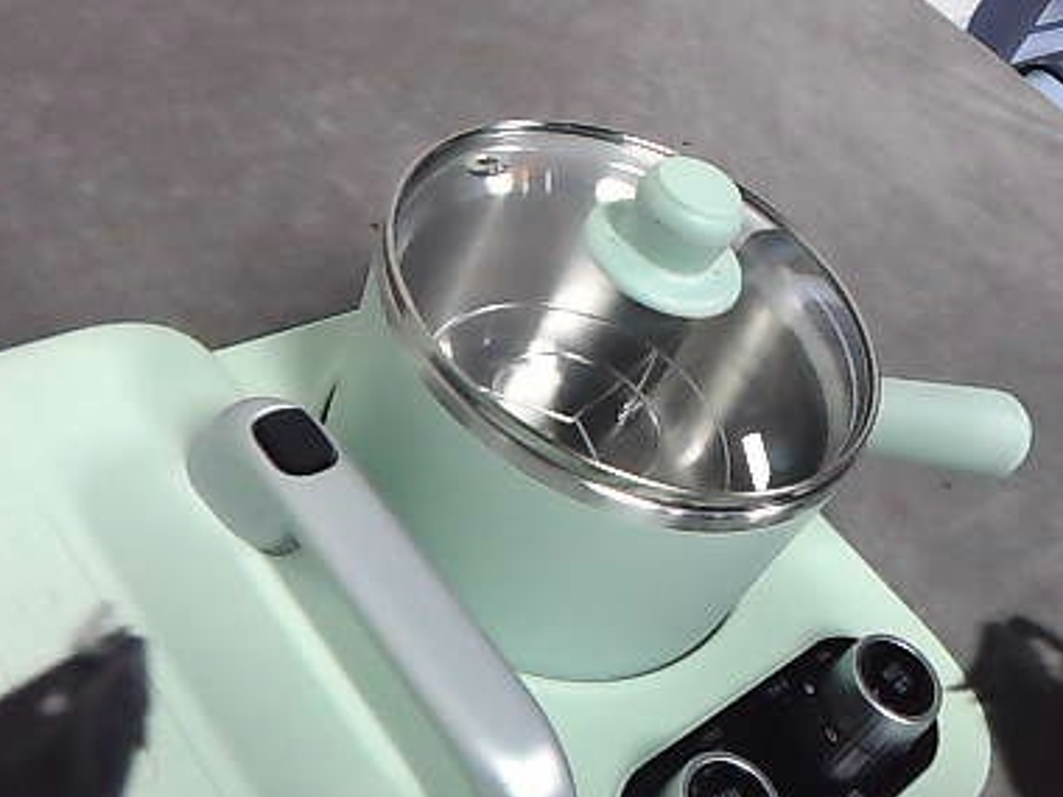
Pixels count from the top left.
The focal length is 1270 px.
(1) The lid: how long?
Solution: 6.0 inches
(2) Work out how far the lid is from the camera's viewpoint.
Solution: 14.8 inches
